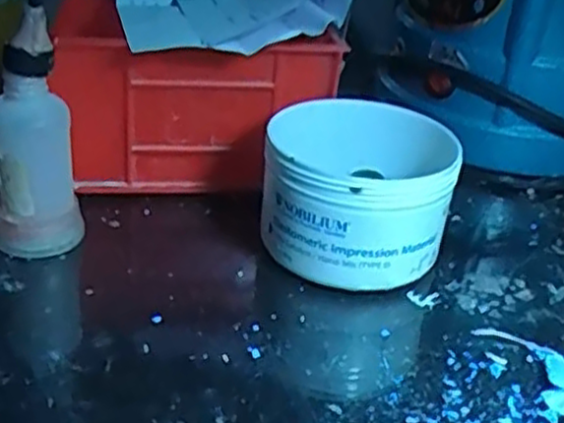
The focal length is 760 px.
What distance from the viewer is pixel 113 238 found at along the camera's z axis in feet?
1.28

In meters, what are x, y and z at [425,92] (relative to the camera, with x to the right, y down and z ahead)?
(0.090, -0.074, 0.478)

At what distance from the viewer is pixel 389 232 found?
344 millimetres

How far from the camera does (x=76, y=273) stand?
35.9cm

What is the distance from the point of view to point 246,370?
1.017ft

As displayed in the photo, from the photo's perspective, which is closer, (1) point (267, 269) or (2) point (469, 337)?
(2) point (469, 337)

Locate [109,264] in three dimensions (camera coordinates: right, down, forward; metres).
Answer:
(-0.084, 0.026, 0.367)

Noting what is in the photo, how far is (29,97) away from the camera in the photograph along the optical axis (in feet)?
1.08

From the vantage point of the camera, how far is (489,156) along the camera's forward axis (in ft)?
1.52

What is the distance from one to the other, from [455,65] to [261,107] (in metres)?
0.13

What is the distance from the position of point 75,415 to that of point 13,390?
29 millimetres

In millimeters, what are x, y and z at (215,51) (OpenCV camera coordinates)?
(-32, -78, 368)

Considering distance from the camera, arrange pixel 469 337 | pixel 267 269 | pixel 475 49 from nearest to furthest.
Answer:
pixel 469 337 → pixel 267 269 → pixel 475 49

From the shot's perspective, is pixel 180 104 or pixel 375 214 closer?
pixel 375 214

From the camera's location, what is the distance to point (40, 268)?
1.179 ft

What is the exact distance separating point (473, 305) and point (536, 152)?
0.471 feet

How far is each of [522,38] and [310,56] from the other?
12.9cm

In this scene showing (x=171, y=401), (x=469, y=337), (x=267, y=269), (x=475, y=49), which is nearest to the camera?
(x=171, y=401)

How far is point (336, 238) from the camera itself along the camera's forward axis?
343 millimetres

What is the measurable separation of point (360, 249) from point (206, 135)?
11.6 cm

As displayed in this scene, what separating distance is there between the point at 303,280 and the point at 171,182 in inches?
4.07

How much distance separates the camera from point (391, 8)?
0.53 m
